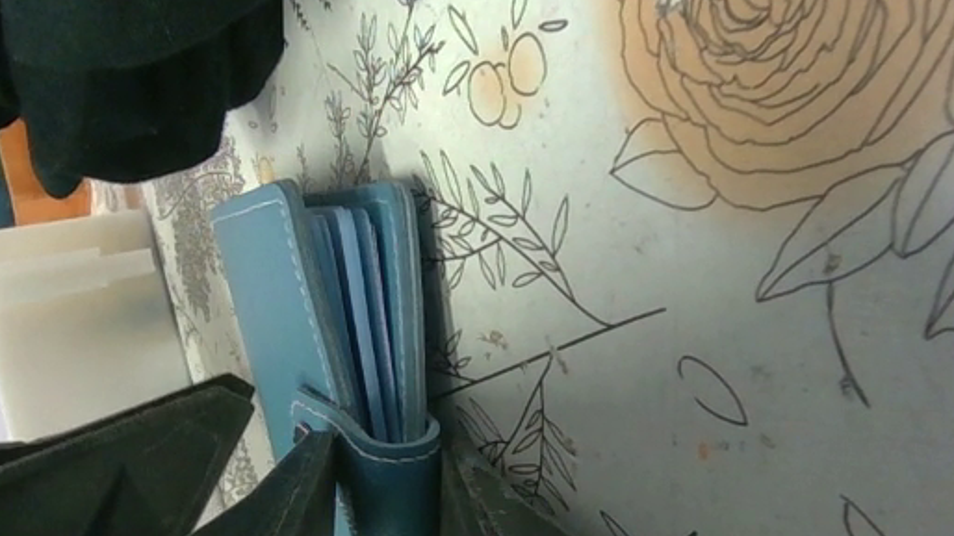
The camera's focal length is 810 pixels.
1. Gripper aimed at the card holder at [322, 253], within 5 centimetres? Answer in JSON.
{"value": true}
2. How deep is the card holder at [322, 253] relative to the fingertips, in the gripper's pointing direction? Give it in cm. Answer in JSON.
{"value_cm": 2.6}
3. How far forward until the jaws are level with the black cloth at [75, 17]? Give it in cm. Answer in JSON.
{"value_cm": 4.3}
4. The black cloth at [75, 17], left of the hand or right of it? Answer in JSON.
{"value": "left"}
